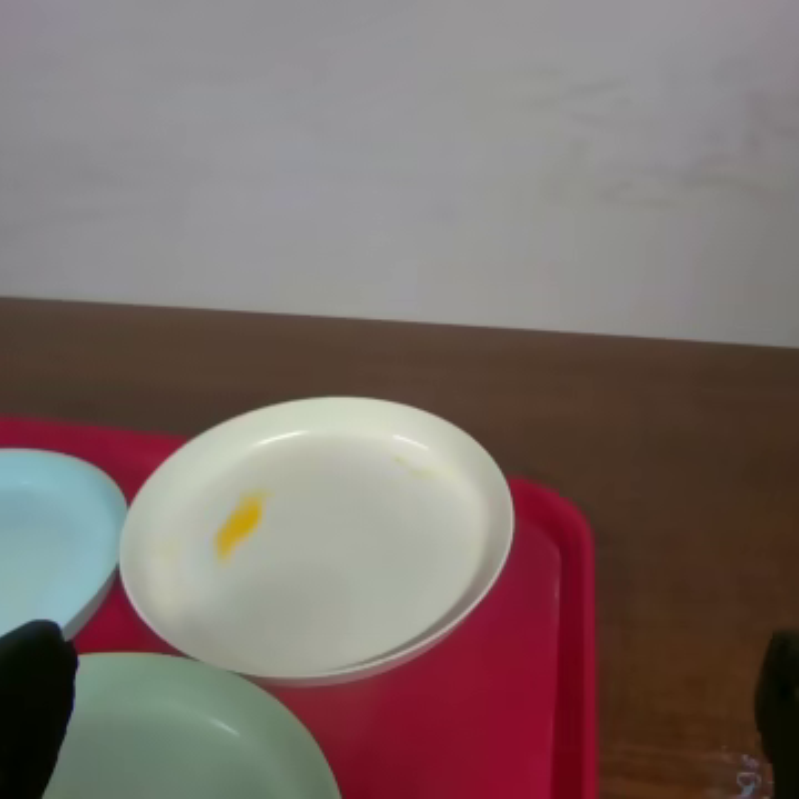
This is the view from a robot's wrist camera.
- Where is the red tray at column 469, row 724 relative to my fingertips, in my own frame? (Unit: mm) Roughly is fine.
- right: 22 millimetres, then down: 162 millimetres, then forward: 131 millimetres
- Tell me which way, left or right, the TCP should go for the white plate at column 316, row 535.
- left
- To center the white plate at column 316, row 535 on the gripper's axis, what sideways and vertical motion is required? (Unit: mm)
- left: 50 millimetres, then down: 145 millimetres
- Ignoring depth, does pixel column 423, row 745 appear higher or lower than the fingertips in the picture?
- lower
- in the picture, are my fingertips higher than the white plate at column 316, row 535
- no
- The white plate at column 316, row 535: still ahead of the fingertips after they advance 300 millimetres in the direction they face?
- no
